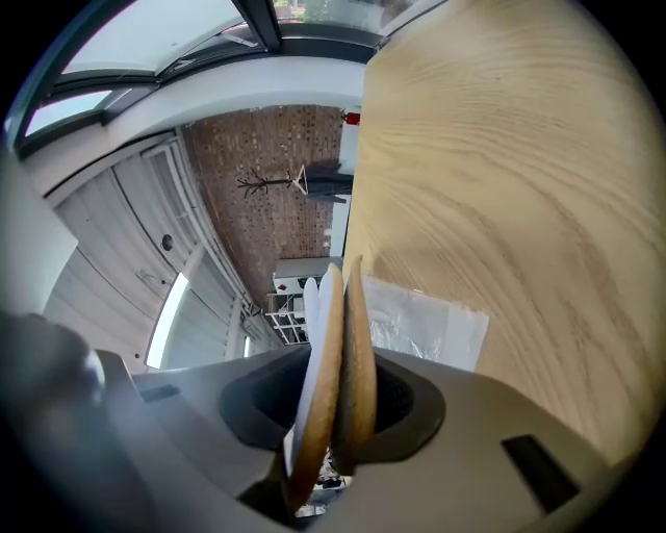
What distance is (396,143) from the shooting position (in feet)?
0.557

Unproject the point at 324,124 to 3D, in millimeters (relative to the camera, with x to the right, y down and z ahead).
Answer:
(-135, -1866, 1616)

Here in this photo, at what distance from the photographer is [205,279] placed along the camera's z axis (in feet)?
8.487

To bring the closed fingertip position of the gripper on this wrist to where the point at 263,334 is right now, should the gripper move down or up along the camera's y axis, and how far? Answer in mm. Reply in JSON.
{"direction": "down", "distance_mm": 2166}

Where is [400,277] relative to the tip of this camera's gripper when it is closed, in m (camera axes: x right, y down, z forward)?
(0.096, -0.041, 0.098)

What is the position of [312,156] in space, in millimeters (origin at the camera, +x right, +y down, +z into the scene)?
(-307, -1569, 1927)

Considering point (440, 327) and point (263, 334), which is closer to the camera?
point (440, 327)

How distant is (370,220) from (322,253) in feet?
10.179

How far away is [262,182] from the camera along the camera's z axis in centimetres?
185.5

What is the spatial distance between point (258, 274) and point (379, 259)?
3775 mm

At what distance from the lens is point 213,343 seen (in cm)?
254.4

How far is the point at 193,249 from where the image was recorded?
2239 millimetres

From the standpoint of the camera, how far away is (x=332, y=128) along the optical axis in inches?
65.73

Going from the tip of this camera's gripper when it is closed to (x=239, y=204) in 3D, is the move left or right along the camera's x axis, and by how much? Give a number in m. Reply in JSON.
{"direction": "left", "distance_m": 1.540}

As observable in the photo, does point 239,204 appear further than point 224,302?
No

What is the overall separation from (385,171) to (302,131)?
2.237 metres

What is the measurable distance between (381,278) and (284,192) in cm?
248.6

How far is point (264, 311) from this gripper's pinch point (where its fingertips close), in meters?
5.276

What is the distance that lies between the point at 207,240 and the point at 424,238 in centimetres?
305.7

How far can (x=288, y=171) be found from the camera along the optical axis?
2.027 meters

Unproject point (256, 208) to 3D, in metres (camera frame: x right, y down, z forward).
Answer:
(-1.296, -0.992, 2.366)

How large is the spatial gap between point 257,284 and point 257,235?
5.108 ft

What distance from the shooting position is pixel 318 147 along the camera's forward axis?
6.050 ft

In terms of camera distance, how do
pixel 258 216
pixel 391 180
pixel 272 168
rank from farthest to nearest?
pixel 258 216
pixel 272 168
pixel 391 180

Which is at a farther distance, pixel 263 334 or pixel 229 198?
pixel 263 334

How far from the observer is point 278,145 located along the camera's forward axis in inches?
68.04

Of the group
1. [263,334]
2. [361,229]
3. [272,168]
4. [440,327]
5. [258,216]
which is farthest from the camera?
[263,334]
